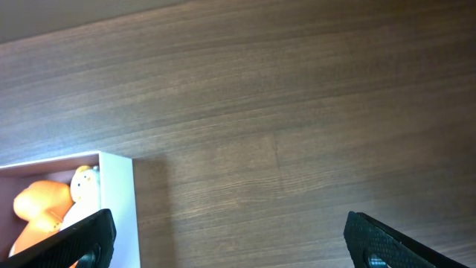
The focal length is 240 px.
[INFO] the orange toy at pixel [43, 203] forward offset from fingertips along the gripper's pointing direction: 18.4 cm.
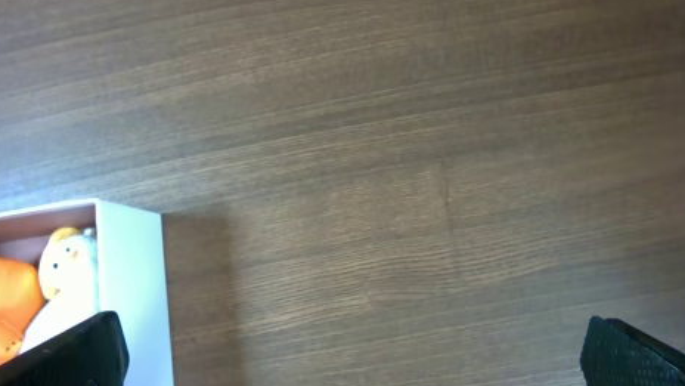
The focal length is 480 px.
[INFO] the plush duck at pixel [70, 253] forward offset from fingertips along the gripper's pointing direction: 21.9 cm.
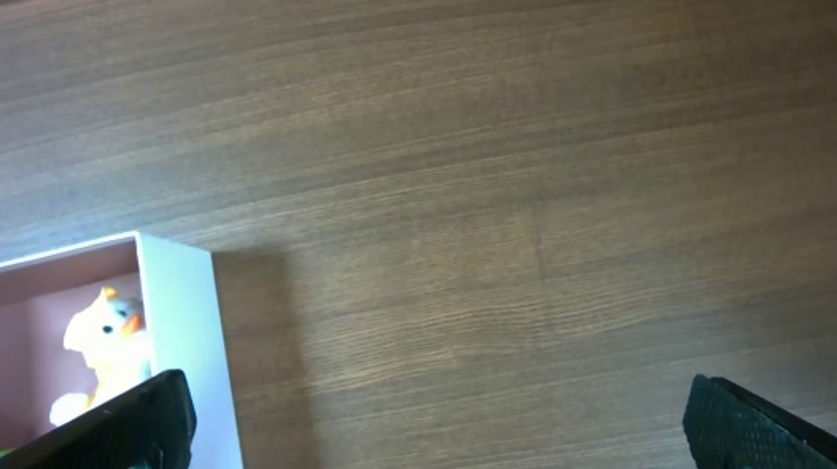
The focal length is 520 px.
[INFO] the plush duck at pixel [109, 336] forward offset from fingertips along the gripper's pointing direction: 20.0 cm.
